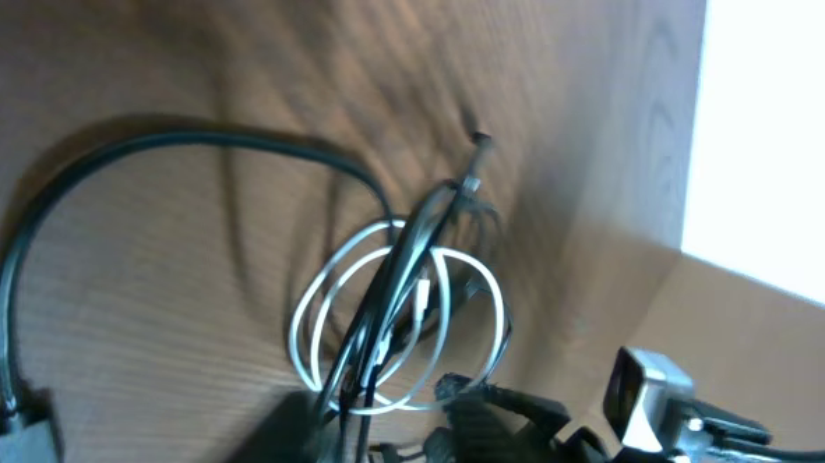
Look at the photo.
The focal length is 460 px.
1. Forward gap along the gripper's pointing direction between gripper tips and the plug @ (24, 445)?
About 0.022m.
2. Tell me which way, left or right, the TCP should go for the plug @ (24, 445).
Left.
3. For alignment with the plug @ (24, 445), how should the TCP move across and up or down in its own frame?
0.104m to the left, then 0.037m down.
